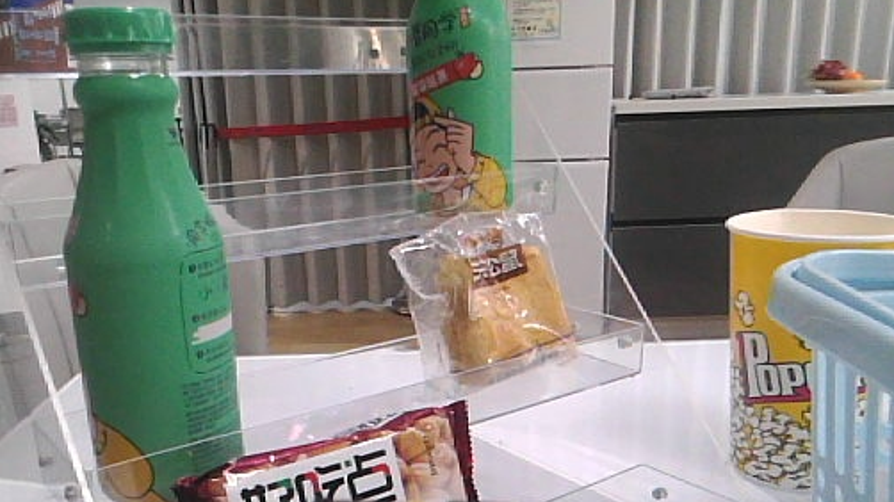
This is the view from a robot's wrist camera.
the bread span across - 9.2 centimetres
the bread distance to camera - 50.4 centimetres
